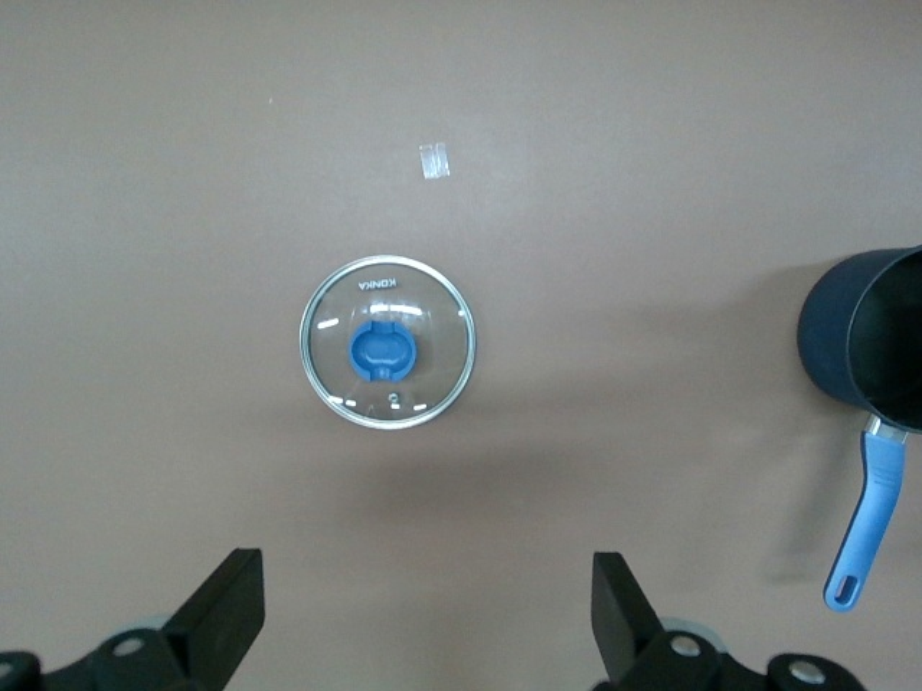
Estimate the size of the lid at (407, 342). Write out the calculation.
True size ~ 17.0 cm
Edges: (301, 342), (474, 342)
Size in the image = 474 - 301 = 173 px
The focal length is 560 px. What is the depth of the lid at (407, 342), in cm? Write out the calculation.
Distance from the camera = focal length * true size / size in the image = 560 * 17.0 / 173 = 55.0 cm
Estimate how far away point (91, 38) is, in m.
0.509
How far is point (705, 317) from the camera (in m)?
0.553
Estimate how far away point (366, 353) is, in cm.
50.8
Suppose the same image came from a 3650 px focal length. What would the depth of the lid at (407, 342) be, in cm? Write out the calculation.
Distance from the camera = focal length * true size / size in the image = 3650 * 17.0 / 173 = 358.7 cm
